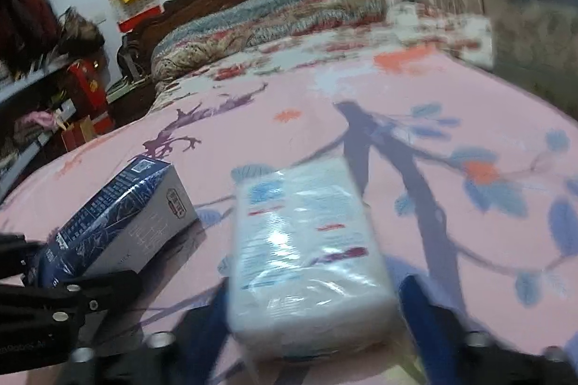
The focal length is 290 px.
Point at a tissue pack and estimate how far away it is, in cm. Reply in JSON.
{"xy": [310, 250], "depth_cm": 10.5}
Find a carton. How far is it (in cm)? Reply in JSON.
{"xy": [122, 217], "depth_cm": 12.8}
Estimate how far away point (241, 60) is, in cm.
105.9
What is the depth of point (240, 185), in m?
0.149
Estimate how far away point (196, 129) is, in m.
0.323
